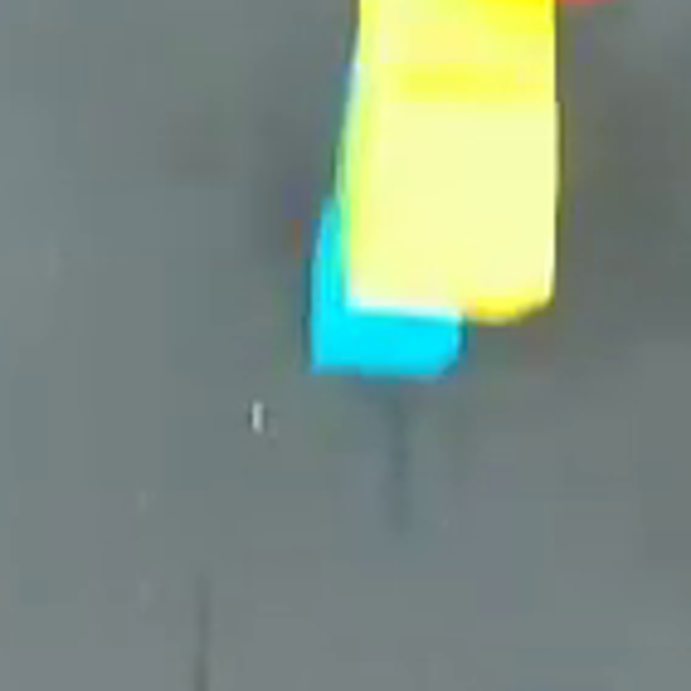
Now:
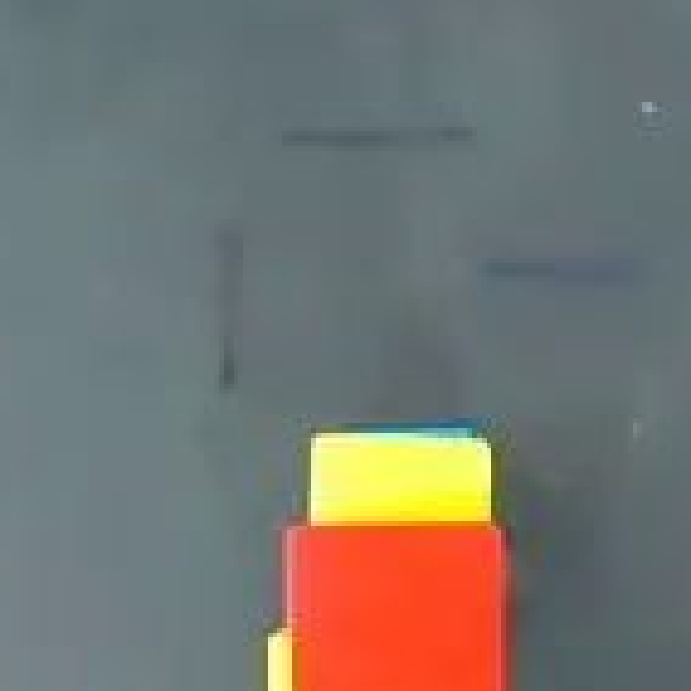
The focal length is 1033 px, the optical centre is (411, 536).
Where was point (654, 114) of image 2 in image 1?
out of view
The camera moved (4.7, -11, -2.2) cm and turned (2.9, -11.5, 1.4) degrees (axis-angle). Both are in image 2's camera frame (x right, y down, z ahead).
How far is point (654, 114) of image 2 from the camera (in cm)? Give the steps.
In image 1: out of view, so can't triangulate
Depth ≈ 25.4 cm
